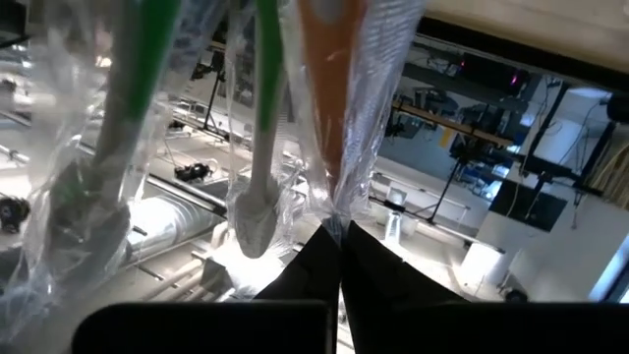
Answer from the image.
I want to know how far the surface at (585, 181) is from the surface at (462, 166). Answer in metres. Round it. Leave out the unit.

1.1

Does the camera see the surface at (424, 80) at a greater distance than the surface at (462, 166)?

nope

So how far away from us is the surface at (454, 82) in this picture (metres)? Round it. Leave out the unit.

2.6

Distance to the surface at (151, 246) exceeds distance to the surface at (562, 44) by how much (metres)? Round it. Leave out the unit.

3.1

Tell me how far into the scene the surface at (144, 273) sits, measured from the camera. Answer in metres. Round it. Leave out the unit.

3.3

